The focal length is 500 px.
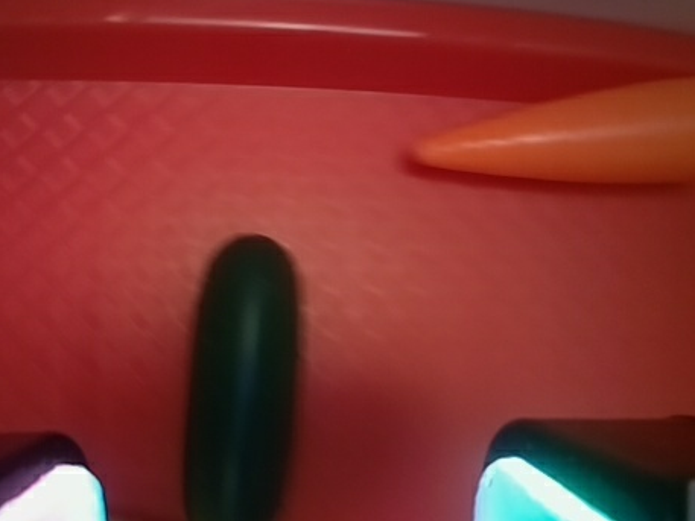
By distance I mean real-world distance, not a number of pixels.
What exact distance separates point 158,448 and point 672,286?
166 mm

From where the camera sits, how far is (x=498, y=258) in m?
0.15

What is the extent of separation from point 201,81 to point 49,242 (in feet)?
0.21

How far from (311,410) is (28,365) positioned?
0.263ft

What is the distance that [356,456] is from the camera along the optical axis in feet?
0.47

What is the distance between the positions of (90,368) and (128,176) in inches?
2.15

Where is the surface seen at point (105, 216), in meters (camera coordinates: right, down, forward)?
(-0.067, -0.013, 0.133)

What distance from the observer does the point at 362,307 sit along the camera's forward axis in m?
0.14

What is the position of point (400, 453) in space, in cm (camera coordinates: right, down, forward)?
(1.6, 5.5, 14.4)

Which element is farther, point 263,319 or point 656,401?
point 656,401

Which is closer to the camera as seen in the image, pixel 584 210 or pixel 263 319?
pixel 263 319

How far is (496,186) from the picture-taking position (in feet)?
0.51

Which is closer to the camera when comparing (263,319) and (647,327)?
(263,319)

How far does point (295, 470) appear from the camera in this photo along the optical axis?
0.451 feet

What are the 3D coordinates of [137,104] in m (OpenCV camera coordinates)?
(-0.059, -0.045, 0.137)

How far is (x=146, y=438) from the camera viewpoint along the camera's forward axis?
0.427 ft

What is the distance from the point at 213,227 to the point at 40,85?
0.211 ft

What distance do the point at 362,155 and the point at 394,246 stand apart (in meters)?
0.03

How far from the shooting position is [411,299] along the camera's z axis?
149mm

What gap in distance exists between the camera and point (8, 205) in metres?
0.13

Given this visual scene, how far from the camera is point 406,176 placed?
15.1 cm
